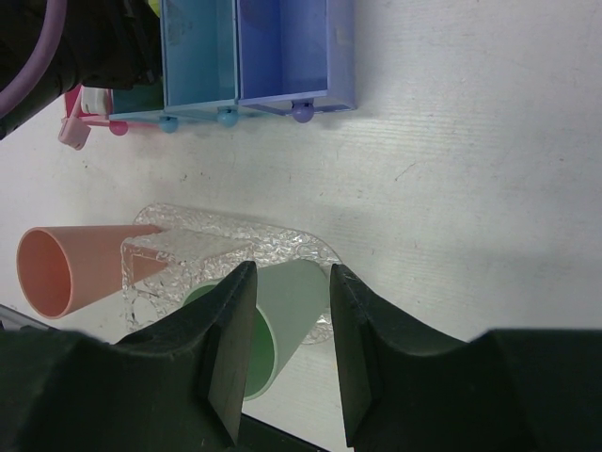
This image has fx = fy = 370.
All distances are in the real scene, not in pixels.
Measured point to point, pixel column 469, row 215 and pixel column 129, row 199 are 391 millimeters apart.
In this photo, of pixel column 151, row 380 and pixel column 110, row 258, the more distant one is pixel column 110, row 258.
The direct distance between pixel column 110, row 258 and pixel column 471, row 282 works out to 333 millimeters.
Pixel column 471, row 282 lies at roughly 302 millimeters from the camera.
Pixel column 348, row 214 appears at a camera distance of 340 millimeters.
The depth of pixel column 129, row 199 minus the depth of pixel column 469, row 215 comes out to 170 millimeters.
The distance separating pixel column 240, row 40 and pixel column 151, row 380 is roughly 284 millimeters.
